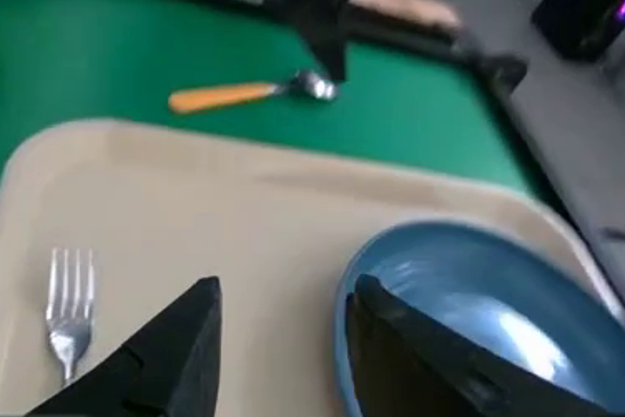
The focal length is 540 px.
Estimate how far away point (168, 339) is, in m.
0.08
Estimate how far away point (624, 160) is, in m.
2.53
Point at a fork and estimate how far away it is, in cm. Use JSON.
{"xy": [67, 306], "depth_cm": 30.2}
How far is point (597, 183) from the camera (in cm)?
231.0
